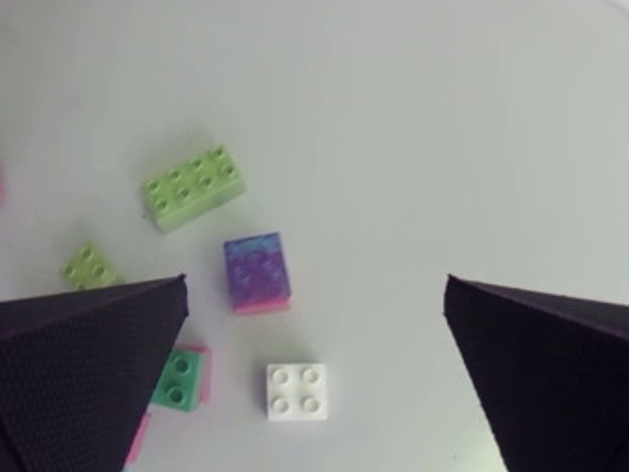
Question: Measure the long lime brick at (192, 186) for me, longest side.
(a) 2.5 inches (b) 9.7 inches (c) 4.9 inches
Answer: (a)

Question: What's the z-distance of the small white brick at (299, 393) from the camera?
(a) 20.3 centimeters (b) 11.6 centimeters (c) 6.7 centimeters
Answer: (a)

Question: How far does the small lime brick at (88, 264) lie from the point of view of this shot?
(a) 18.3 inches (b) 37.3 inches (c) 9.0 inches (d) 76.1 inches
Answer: (c)

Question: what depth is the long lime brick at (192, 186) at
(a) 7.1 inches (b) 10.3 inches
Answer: (b)

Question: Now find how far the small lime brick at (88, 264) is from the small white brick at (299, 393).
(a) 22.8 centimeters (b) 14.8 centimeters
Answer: (b)

